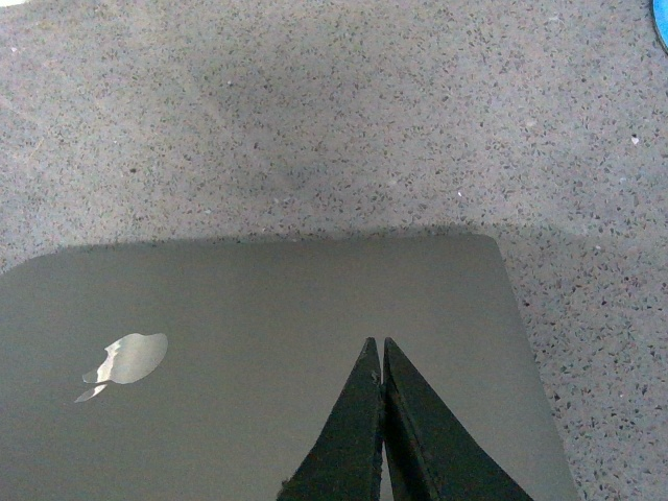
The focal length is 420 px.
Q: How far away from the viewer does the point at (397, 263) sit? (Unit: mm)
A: The point at (397, 263) sits 234 mm from the camera.
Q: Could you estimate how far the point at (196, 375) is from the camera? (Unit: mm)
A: From the lens, the point at (196, 375) is about 243 mm away.
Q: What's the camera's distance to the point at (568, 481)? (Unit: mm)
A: The distance between the camera and the point at (568, 481) comes out to 201 mm.
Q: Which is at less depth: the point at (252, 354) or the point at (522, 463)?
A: In the depth comparison of the point at (252, 354) and the point at (522, 463), the closer one is the point at (522, 463).
